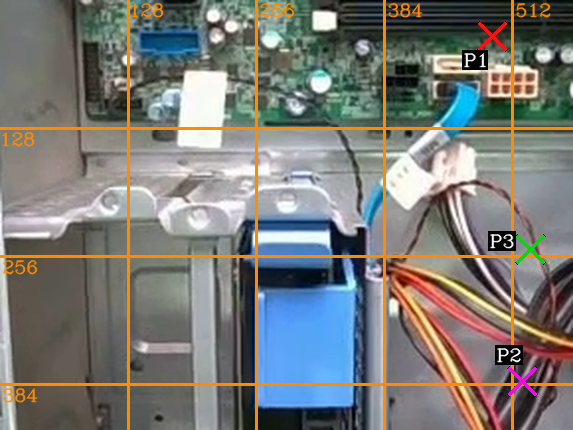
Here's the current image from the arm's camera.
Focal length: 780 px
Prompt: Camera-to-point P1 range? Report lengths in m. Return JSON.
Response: {"result_m": 0.293}

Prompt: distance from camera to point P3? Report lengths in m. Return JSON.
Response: {"result_m": 0.315}

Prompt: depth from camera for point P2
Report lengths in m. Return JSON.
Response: {"result_m": 0.260}

